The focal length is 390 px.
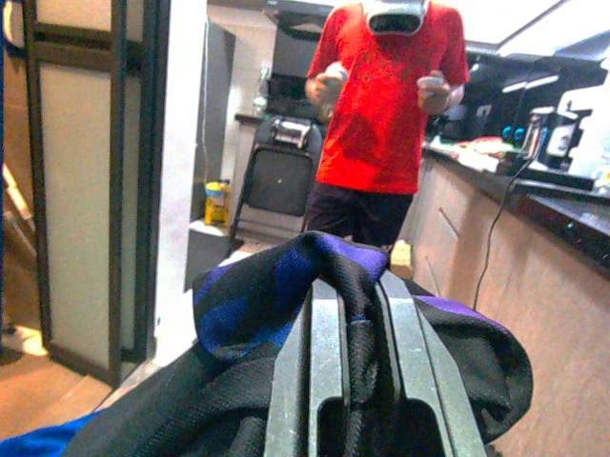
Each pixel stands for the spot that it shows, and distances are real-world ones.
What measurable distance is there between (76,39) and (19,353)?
98.2 cm

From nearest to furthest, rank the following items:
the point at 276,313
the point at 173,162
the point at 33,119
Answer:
1. the point at 276,313
2. the point at 33,119
3. the point at 173,162

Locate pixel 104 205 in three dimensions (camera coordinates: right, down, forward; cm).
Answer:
(-53.2, -4.9, 102.2)

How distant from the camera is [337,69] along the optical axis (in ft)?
3.647

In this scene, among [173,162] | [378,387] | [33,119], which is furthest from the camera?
[173,162]

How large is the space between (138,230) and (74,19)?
0.558 meters

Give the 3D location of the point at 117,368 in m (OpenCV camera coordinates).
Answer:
(-0.565, 0.436, 1.161)

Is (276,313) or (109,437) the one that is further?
(109,437)

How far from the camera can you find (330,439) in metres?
0.070

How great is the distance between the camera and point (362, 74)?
110.2 centimetres

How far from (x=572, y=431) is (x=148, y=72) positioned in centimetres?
113.9

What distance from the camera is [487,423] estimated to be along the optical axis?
96mm

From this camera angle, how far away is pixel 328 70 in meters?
1.111

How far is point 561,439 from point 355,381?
25.75 inches

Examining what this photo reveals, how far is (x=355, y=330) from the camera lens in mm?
87

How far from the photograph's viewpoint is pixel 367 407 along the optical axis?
0.078 metres

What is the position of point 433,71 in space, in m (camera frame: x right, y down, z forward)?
(0.357, -0.426, 1.084)

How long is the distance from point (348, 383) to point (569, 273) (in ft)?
2.242

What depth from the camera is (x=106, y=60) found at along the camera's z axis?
0.942 m

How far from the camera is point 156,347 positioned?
1334 mm

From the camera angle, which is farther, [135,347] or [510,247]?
[135,347]

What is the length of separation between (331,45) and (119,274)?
0.892 m

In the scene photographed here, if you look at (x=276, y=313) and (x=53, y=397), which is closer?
(x=276, y=313)
